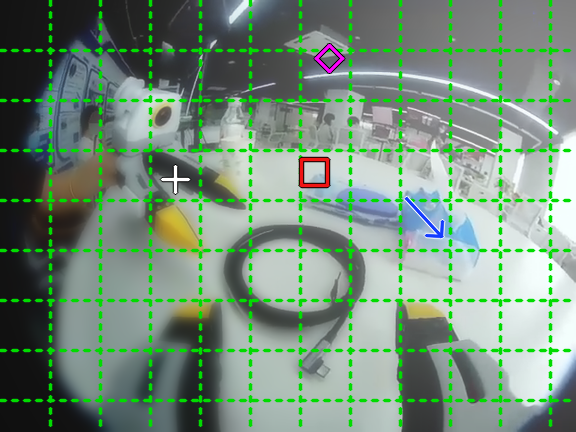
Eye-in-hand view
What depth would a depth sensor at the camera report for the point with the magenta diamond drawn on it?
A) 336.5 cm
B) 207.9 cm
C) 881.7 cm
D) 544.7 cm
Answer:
A)
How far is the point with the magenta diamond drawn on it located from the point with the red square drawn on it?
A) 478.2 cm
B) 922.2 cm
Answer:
A)
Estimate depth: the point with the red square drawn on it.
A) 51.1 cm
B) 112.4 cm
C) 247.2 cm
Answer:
A)
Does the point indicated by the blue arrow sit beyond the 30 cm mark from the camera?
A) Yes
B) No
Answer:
B)
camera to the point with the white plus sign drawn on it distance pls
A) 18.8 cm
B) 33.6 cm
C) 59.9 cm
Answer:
A)
